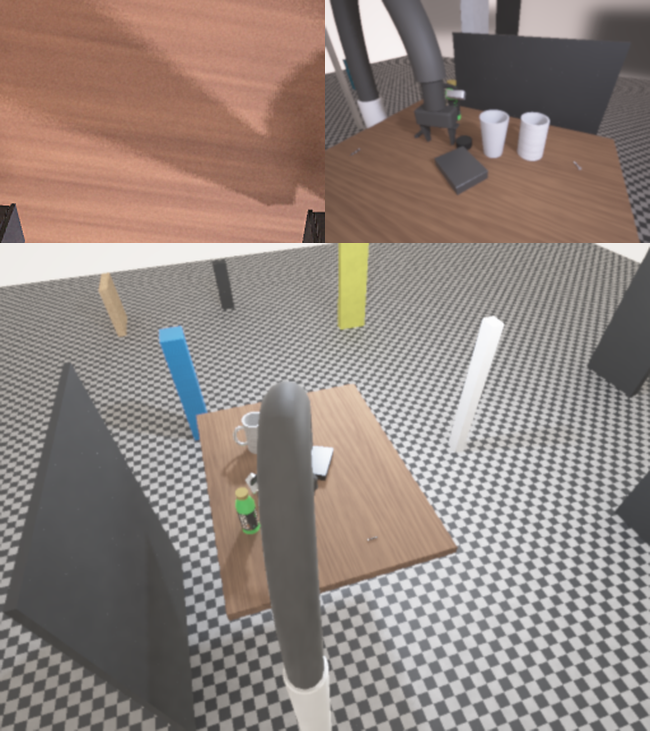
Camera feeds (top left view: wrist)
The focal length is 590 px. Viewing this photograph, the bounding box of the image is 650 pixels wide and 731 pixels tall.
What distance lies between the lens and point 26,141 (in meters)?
0.136

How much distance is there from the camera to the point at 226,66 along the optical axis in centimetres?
12.0

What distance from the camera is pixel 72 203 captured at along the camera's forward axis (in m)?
0.149

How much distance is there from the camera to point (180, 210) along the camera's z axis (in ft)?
0.488

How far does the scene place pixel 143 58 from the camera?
0.119m

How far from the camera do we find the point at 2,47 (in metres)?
0.119

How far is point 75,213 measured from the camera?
15.1 cm
